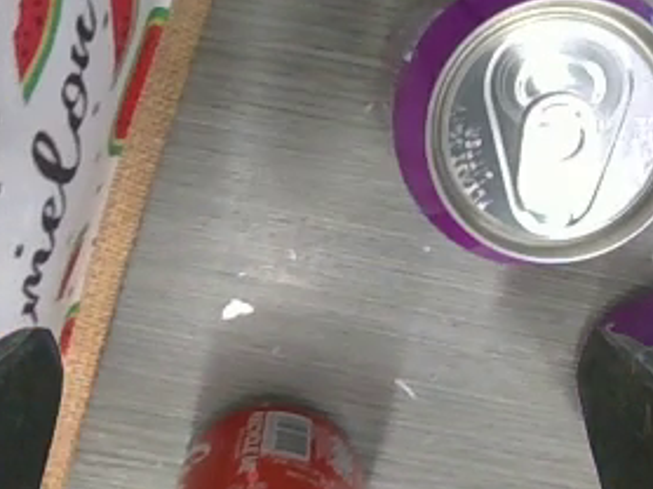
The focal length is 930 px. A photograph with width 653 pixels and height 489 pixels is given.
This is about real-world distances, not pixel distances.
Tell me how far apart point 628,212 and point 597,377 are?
0.195 ft

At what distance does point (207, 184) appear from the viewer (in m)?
0.306

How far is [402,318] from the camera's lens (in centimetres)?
31.6

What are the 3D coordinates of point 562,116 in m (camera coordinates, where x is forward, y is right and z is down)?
(0.186, 0.048, -0.026)

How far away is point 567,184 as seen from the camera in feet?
0.620

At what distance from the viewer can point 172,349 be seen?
12.64 inches

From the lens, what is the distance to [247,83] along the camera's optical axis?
0.297m

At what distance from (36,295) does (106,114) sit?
52 mm

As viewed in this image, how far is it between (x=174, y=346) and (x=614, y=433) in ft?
0.689

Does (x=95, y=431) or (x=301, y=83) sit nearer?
(x=301, y=83)

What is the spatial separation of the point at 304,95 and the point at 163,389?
0.374 ft

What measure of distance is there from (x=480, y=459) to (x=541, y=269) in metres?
0.073

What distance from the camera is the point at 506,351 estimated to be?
1.046 ft

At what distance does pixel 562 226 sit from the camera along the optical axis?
191mm

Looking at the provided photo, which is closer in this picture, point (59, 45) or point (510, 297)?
point (59, 45)

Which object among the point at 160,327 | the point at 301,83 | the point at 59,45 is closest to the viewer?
the point at 59,45

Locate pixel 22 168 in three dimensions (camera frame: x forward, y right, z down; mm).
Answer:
(191, -63, -16)

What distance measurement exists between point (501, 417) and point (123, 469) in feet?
0.449

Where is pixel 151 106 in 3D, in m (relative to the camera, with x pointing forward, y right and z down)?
(0.292, -0.055, -0.044)

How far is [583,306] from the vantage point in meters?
0.314

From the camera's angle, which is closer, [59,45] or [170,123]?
[59,45]

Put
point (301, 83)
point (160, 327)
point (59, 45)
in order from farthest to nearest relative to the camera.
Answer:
point (160, 327) → point (301, 83) → point (59, 45)

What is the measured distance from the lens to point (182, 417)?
0.328 meters
